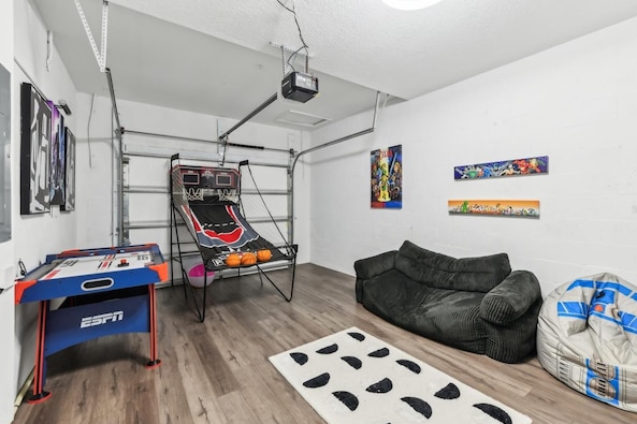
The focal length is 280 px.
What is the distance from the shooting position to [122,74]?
10.8ft

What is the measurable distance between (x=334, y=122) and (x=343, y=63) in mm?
2405

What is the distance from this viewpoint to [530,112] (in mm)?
2687

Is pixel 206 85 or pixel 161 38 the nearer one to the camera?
pixel 161 38

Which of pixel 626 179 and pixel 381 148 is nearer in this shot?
pixel 626 179

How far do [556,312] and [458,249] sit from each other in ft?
4.24

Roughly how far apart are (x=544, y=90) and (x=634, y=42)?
0.61m

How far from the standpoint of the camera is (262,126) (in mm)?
5237

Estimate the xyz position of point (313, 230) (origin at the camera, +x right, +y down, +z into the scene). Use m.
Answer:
(-0.10, 0.37, 5.76)

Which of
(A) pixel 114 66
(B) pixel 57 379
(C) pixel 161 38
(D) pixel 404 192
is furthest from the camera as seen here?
(D) pixel 404 192

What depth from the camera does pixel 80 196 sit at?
378cm

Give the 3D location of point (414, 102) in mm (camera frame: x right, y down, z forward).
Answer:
(1306, -1492, 3792)

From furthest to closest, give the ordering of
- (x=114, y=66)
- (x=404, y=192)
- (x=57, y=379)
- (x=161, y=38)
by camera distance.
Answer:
1. (x=404, y=192)
2. (x=114, y=66)
3. (x=161, y=38)
4. (x=57, y=379)

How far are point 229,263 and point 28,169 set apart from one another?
1714 mm

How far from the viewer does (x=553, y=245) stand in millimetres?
2540

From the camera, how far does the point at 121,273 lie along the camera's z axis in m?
1.95

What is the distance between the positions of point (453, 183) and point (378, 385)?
2428 millimetres

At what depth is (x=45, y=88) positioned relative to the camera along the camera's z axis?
7.97ft

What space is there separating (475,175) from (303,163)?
339 cm

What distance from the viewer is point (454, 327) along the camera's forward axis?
7.78ft

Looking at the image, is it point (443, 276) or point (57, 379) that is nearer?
point (57, 379)

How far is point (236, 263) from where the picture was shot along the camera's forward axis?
10.2 feet

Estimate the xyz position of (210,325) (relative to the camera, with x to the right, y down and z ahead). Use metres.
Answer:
(-1.09, 1.15, 2.89)
